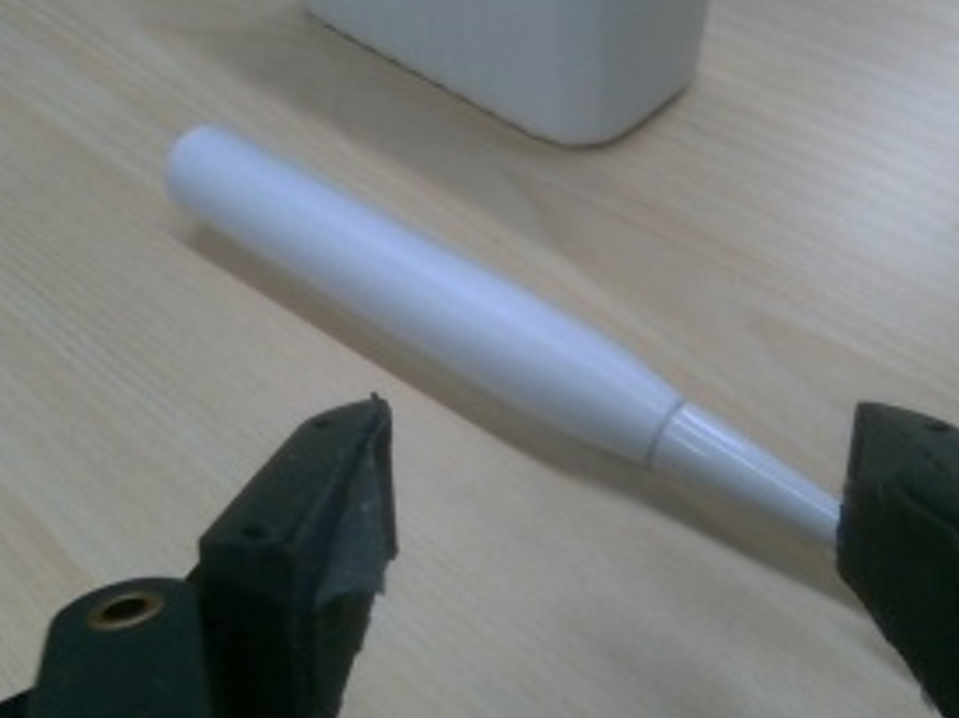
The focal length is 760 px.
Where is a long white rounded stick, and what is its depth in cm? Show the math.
Location: (432, 299)
Edge pixels: (480, 383), (529, 295)
Size in the image = √((529 − 480)² + (383 − 295)²) = 101 px
Physical size ≈ 2.3 cm
Depth = focal length × physical size ÷ size in the image = 760 × 2.3 ÷ 101 = 17.3 cm
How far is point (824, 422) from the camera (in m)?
0.181
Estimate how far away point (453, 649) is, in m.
0.154
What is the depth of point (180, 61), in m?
0.264
